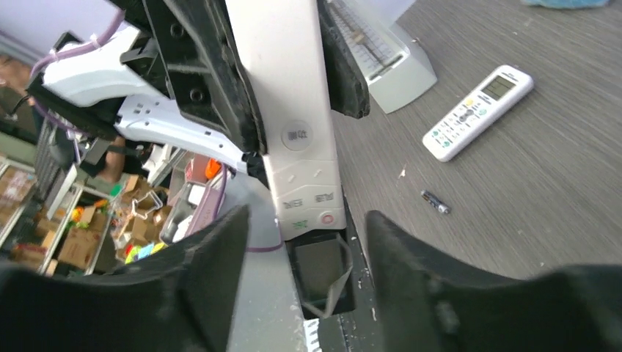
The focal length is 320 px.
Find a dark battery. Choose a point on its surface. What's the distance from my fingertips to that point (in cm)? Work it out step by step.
Where the fingertips would meet: pixel (306, 213), depth ≈ 14.9 cm
Dark battery: pixel (430, 198), depth ≈ 38.5 cm
Forward = object depth - fingertip depth = 38.5 - 14.9 = 23.6 cm
Right of the fingertips ≈ 14.7 cm
Down from the fingertips ≈ 0.9 cm
Total distance = √(forward² + right² + down²) = √(23.6² + 14.7² + 0.9²) = 27.8 cm
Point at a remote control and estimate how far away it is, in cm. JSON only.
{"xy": [506, 86], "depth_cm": 35.9}
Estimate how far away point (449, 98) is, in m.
0.439
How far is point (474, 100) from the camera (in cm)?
38.1
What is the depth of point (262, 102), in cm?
10.9
